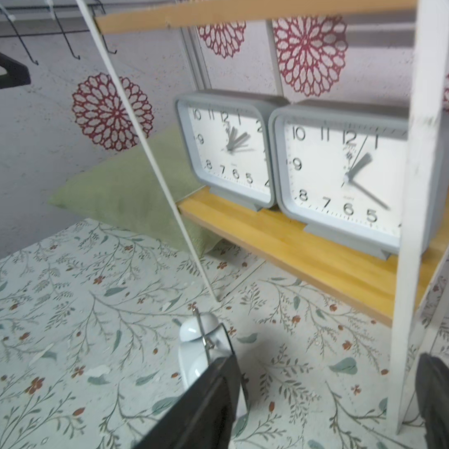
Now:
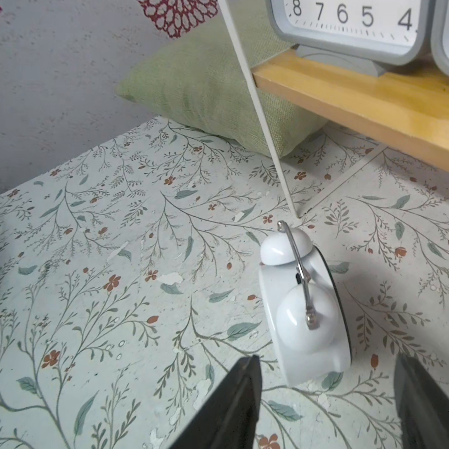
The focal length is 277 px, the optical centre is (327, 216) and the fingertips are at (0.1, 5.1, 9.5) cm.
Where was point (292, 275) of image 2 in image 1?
[201, 346]
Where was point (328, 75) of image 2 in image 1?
[227, 209]
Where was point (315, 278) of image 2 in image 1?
[218, 345]
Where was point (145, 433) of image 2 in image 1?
out of view
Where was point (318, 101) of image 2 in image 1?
[218, 229]
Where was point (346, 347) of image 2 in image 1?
[243, 399]
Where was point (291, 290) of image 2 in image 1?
[199, 356]
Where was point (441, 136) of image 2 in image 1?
[281, 253]
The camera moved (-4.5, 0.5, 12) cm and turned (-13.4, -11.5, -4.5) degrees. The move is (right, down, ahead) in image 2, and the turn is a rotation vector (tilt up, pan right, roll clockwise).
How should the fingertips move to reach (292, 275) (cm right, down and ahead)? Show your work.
Same point in image 1: (201, 346)
Lens distortion: small
With the camera's turn undone = (201, 346) rotated by (13.4, 11.5, 4.5) degrees = (264, 261)
Shift in x = 264 - 292 = -28 px
Pixels from centre = 264 - 327 = -63 px
Depth = (focal length · move right - pixels from centre · move ahead) / shift = (277 · (-4.5) - (-63) · 12) / (-28) = (-1246.5 - (-756)) / (-28) = -490.5 / (-28) = 17.5 cm
Right of the camera ≈ -2.2 cm
Down from the camera ≈ 3.5 cm
From the fingertips = (right, down, depth) - fingertips = (-2.2, 3.5, 17.5) - (0.1, 5.1, 9.5) = (-2.3, -1.6, 8.0) cm
Between the fingers? no
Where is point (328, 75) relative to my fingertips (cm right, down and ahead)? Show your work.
Same point in image 1: (227, 209)
Lens distortion: small, but non-square pixels can throw off triangulation
Depth ≈ 19.5 cm
Right of the camera ≈ 0.1 cm
Down from the camera ≈ -9.3 cm
From the fingertips = (right, down, depth) - fingertips = (0.1, -9.3, 19.5) - (0.1, 5.1, 9.5) = (0.0, -14.4, 10.0) cm
Between the fingers? no
